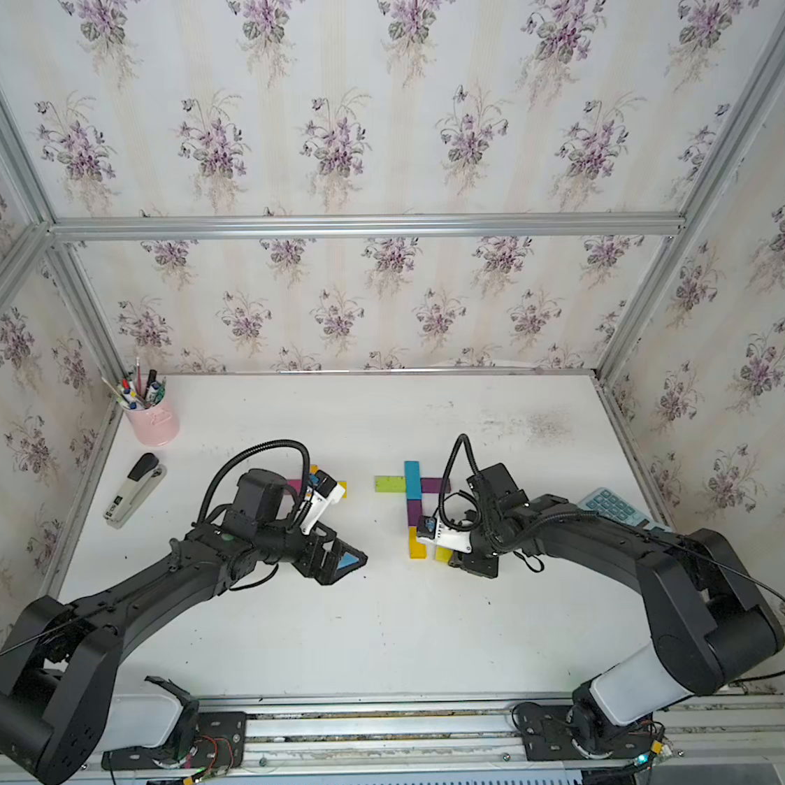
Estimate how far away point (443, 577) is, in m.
0.91
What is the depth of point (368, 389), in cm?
127.4
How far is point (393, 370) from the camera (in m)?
1.28
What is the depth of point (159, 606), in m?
0.52
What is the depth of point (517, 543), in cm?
67.1
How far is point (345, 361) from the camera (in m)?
1.25
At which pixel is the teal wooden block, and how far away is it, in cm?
(412, 470), 105.7 cm
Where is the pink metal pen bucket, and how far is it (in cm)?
(159, 424), 104.7 cm
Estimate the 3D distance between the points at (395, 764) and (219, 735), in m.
0.26
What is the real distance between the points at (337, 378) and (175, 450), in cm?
41.4
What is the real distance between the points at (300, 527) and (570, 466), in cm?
62.8
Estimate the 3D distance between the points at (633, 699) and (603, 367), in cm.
86.4
